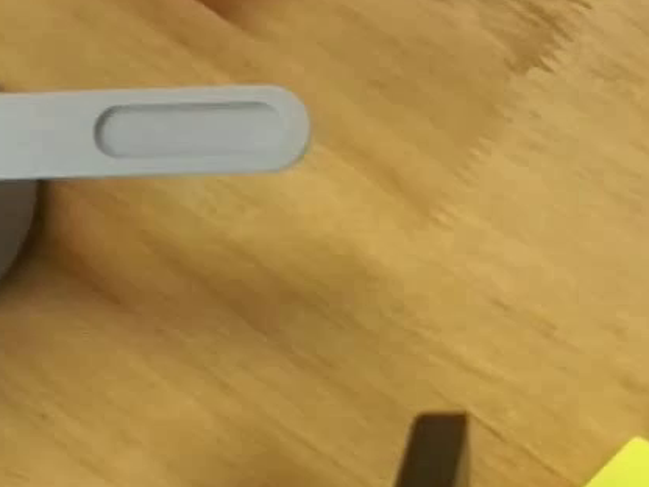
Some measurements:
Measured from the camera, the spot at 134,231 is 0.325 metres away.
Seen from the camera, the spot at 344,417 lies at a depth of 0.300 metres.
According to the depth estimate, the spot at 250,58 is 0.320 metres from the camera.
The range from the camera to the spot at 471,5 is 0.302 metres.
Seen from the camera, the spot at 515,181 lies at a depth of 0.293 metres.
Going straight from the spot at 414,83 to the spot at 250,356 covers 0.084 metres.
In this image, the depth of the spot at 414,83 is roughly 0.305 metres.
